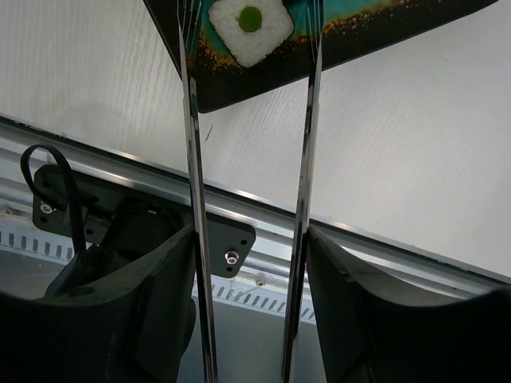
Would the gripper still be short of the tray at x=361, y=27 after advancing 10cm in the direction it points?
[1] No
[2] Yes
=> 2
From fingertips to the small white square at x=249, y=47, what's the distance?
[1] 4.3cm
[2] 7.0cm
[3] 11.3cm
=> 3
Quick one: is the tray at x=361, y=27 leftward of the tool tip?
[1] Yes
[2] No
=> 2
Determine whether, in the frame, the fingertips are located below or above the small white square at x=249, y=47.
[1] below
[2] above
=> 1
